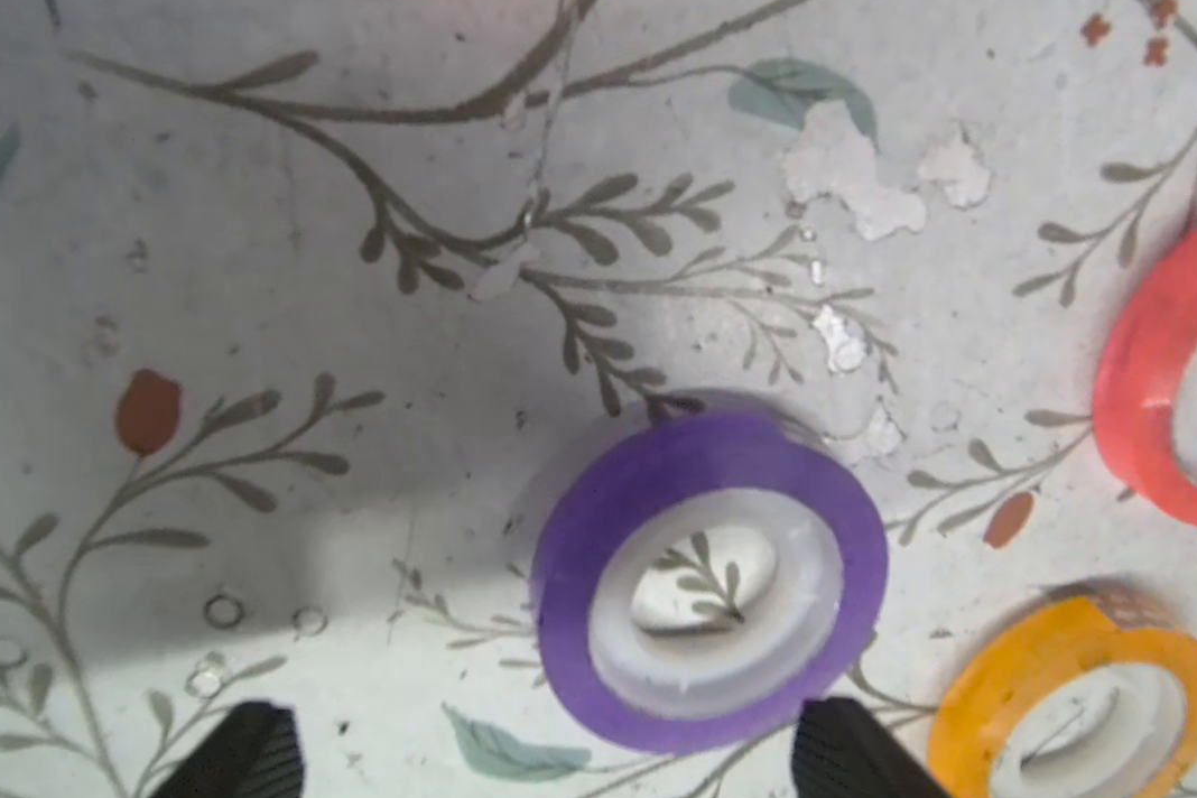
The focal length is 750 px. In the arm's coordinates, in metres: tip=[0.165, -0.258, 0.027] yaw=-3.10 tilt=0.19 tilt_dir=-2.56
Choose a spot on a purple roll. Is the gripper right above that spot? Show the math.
Purple roll: at (710, 578)
Where the gripper would land: (547, 627)
Error right in the picture ≈ 0.026 m
Error up in the picture ≈ 0.004 m
Picture right, in the arm's axes = (cos(yaw), sin(yaw)) = (cos(-3.10), sin(-3.10)) = (-0.999, -0.042)
Picture up, in the arm's axes = (-sin(yaw), cos(yaw)) = (0.042, -0.999)
Move = error right × picture right + error up × picture up = 0.026 × (-0.999, -0.042) + 0.004 × (0.042, -0.999) = (-0.026, -0.005) m
Target = tip + move = (0.165, -0.258) + (-0.026, -0.005) = (0.139, -0.263) m
Length of the move = √((-0.026)² + (-0.005)²) = 0.026 m
Lined up (within 0.02 m)? 0.026 ≥ 0.02, so no
